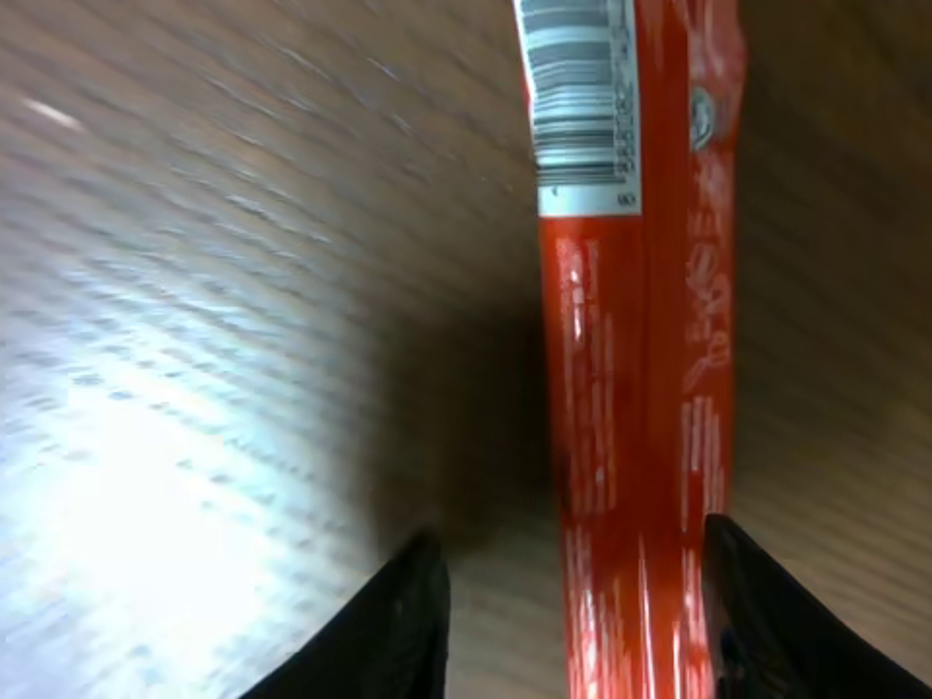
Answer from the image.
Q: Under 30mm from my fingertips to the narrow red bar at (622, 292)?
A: No
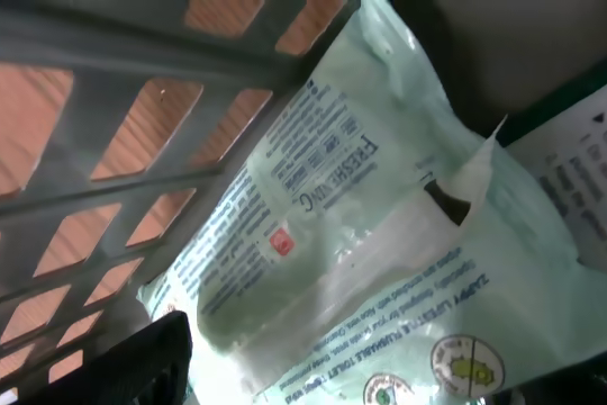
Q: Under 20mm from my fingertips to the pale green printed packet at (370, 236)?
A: No
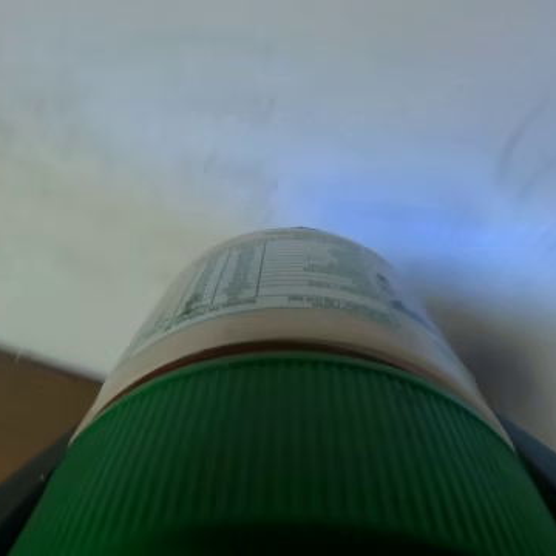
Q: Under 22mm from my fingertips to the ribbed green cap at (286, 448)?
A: No
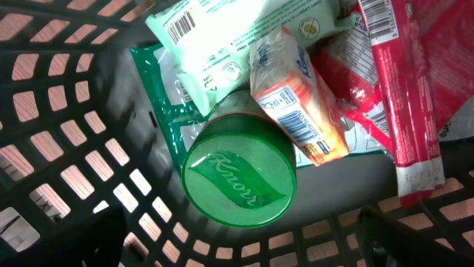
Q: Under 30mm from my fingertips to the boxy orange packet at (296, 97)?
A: No
